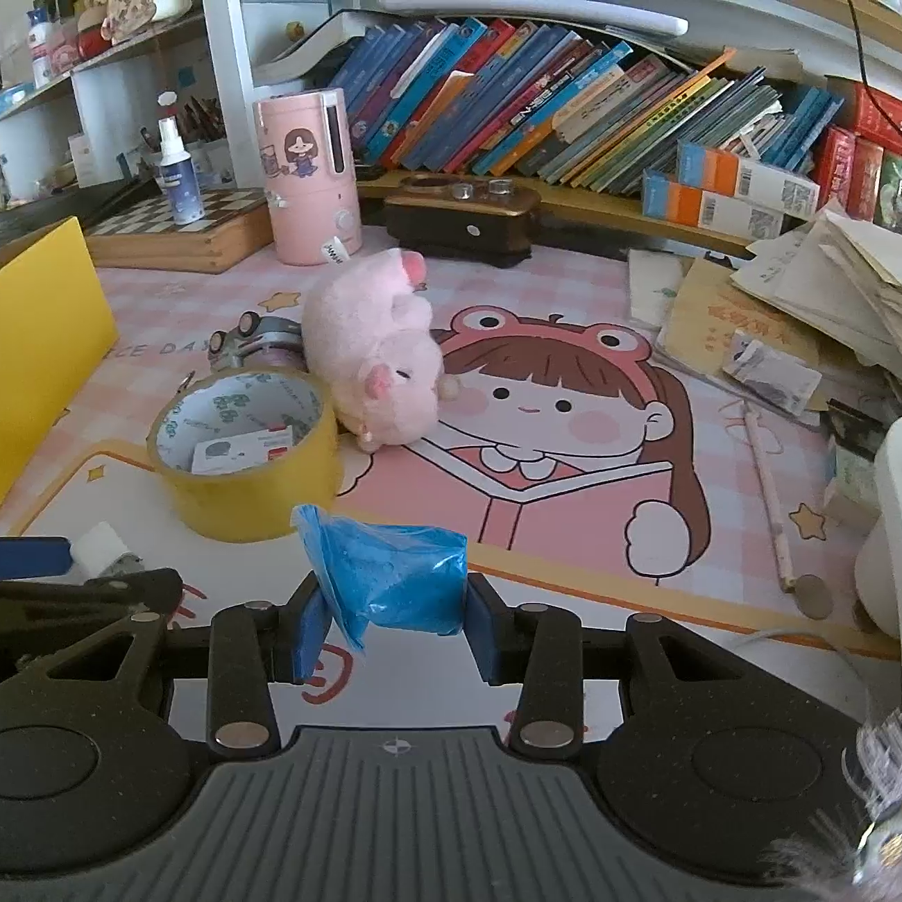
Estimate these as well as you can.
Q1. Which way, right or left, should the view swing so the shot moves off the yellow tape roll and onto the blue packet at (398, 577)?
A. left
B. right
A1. B.

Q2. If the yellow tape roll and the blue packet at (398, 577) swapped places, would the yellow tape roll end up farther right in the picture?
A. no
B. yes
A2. B.

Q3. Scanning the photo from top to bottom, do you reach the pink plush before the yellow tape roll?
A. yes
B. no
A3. A.

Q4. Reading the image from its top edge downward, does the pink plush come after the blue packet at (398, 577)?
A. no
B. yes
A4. A.

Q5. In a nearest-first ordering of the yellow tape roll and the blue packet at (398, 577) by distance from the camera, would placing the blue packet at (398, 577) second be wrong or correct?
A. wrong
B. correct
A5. A.

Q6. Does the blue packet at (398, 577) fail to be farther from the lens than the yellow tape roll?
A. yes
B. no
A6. A.

